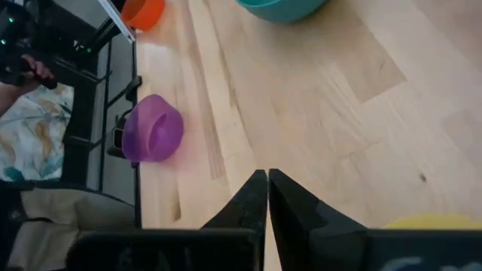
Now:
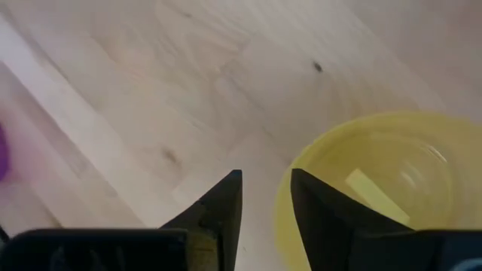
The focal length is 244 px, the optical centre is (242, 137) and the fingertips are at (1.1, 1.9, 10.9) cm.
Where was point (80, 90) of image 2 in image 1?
[247, 129]
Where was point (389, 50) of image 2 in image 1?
out of view
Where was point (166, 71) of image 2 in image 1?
[310, 139]
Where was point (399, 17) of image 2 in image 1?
out of view
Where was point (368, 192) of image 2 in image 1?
out of view
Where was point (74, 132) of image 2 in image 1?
[227, 151]
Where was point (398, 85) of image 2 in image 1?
out of view
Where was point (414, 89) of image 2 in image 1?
out of view
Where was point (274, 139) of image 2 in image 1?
[370, 212]
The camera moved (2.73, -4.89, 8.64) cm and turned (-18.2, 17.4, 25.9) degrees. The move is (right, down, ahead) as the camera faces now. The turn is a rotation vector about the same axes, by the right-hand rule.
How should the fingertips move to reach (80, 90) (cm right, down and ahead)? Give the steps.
In image 1: (247, 129)
Lens distortion: small
Corrected for the turn = (247, 129) rotated by (18.2, -17.4, -25.9) degrees = (148, 64)
Shift in x = 148 - 80 = 68 px
Pixels from centre = 148 - 242 = -94 px
Depth = (focal length × move right - pixels from centre × move ahead) / shift = (244 × 2.73 - (-94) × 8.64) / 68 = (666.12 - (-812.16)) / 68 = 1478.28 / 68 = 21.7 cm
Right of the camera ≈ -14.5 cm
Down from the camera ≈ -4.3 cm
Offset = (right, down, depth) - fingertips = (-14.5, -4.3, 21.7) - (1.1, 1.9, 10.9) = (-15.6, -6.2, 10.8) cm
Is that point where the fingertips would close? no
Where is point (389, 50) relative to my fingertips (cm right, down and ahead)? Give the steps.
In image 1: out of view, so can't triangulate
Depth by eye ≈ 13.6 cm
Right of the camera ≈ 8.3 cm
Down from the camera ≈ -5.0 cm
Offset = (right, down, depth) - fingertips = (8.3, -5.0, 13.6) - (1.1, 1.9, 10.9) = (7.2, -6.9, 2.7) cm
Is that point where the fingertips would close? no
